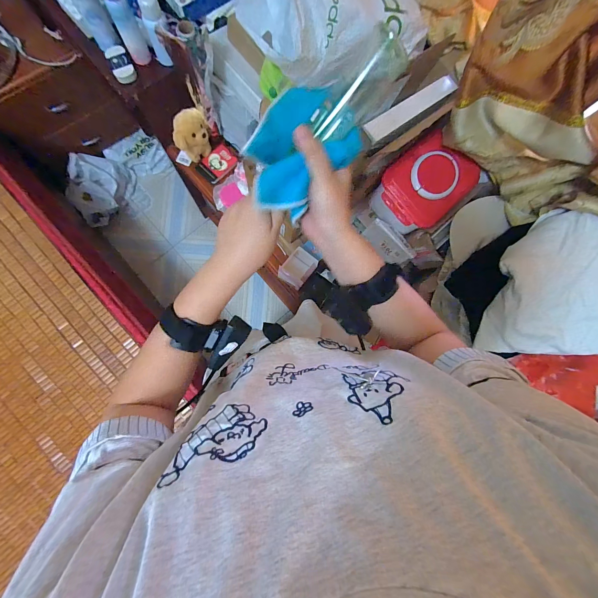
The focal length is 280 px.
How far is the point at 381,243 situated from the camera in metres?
0.716

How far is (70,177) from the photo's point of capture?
3.955 ft

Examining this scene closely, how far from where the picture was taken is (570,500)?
5.46 inches

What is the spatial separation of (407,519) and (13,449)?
1.085 meters

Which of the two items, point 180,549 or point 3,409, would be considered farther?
point 3,409

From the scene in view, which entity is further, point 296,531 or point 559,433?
point 559,433

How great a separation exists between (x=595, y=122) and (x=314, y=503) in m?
0.697

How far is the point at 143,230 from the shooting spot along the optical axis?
1.363 meters

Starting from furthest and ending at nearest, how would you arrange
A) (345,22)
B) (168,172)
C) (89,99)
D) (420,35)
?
1. (168,172)
2. (89,99)
3. (420,35)
4. (345,22)

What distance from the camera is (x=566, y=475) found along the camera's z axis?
147 mm

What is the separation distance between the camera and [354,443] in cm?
19.2

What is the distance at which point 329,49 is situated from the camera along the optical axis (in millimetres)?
453

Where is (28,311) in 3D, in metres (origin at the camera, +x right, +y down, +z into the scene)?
(-0.782, 0.037, 0.810)

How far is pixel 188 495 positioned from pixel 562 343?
66.5 centimetres

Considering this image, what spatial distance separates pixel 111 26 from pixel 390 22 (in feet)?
2.024

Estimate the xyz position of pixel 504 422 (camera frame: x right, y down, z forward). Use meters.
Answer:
(0.133, 0.080, 0.182)

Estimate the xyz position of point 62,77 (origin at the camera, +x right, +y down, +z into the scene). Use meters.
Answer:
(-0.880, -0.823, 1.042)

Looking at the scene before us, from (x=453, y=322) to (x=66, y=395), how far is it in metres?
1.035

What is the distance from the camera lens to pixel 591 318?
507 mm

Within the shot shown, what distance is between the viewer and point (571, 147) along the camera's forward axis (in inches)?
15.92

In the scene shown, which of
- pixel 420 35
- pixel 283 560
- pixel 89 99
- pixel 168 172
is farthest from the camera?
pixel 168 172

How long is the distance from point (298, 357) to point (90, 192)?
142.7 cm

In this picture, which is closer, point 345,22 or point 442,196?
point 345,22
